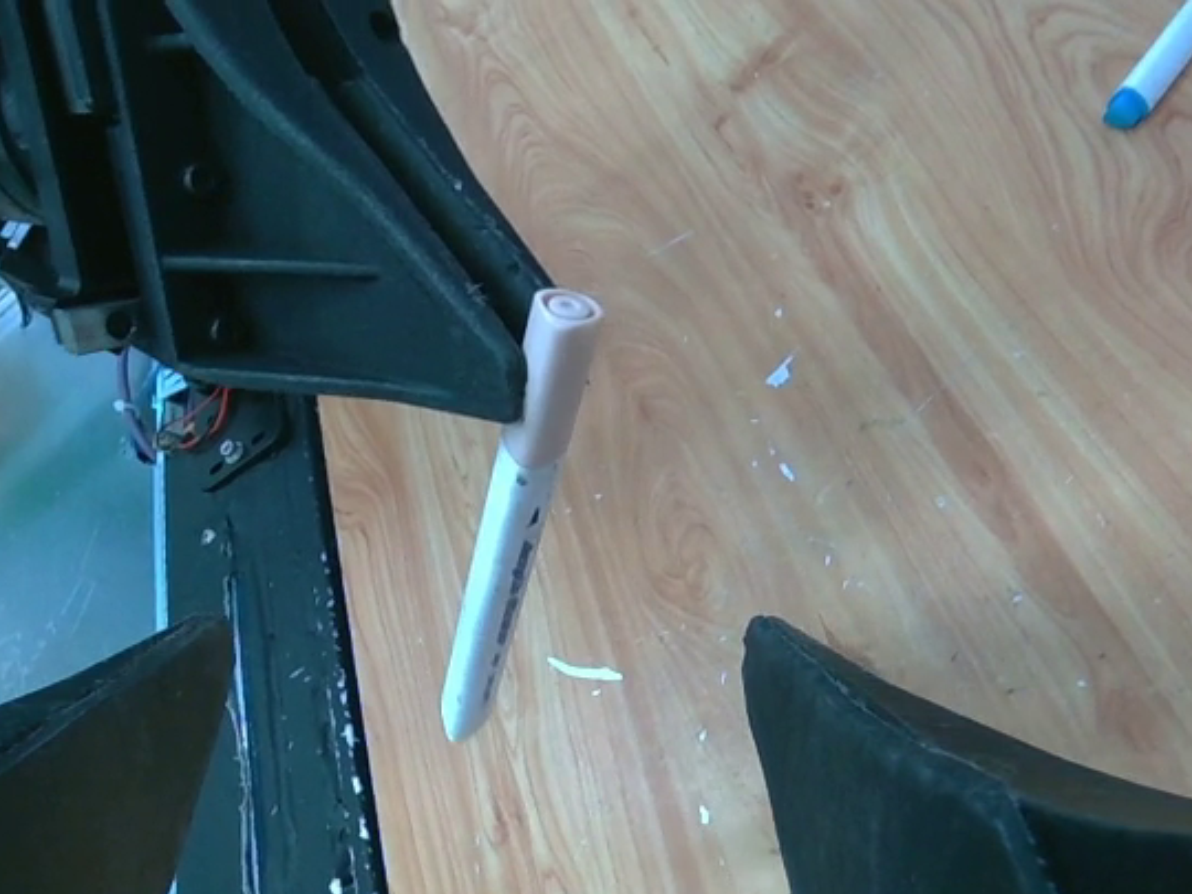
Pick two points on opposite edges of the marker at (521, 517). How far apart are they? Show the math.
Real span ≈ 1.2 cm
Edge pixels: (484, 508), (543, 523)
Span in pixels = √((543 − 484)² + (523 − 508)²) = 61 px
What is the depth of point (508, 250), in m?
0.15
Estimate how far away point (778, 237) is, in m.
0.36
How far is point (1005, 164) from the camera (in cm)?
31.2
